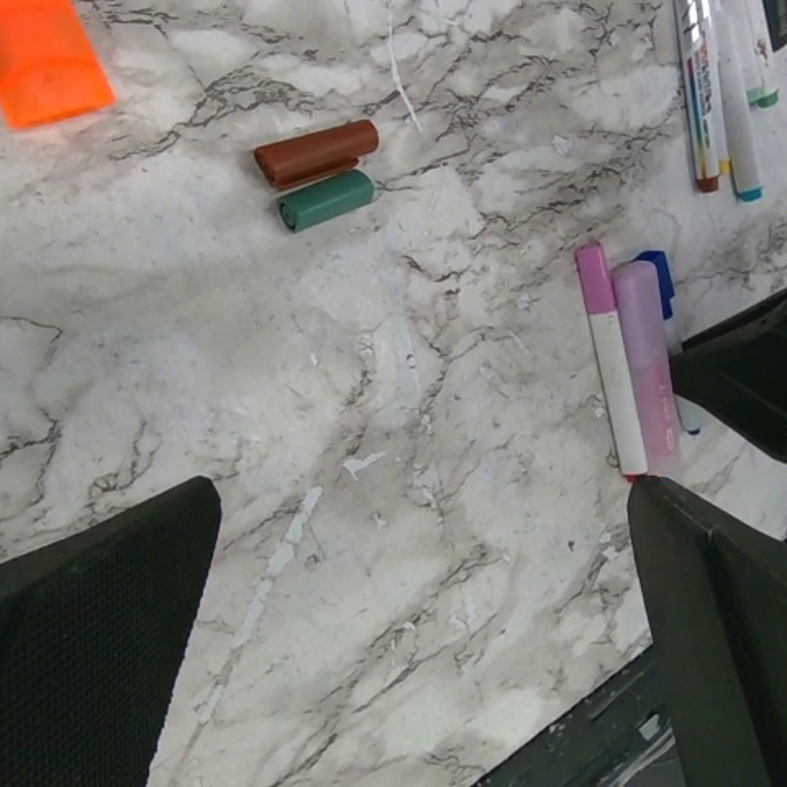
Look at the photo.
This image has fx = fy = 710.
1. Does the TCP fall short of the blue cap at 656,258 after 10 cm along its heading?
a: No
b: Yes
b
2. Does the TCP fall short of the pink-capped marker at 592,266 after 7 cm along its heading?
a: No
b: Yes
b
3. What lateral offset separates the blue cap at 656,258 from the gripper's fingertips?
a: 10.2 cm to the right
b: 10.2 cm to the left
a
4. How far must the arm move sideways so the gripper is aligned with the pink-capped marker at 592,266?
a: 6.8 cm to the left
b: 6.8 cm to the right
b
